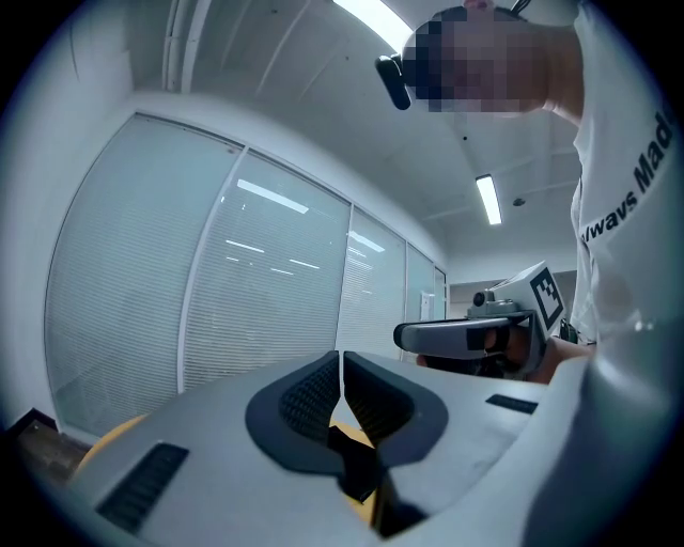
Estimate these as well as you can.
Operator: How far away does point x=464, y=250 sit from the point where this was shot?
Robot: about 330 centimetres
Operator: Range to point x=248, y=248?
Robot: about 101 centimetres
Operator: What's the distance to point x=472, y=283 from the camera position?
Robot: about 311 centimetres
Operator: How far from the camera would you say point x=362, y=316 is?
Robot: about 160 centimetres
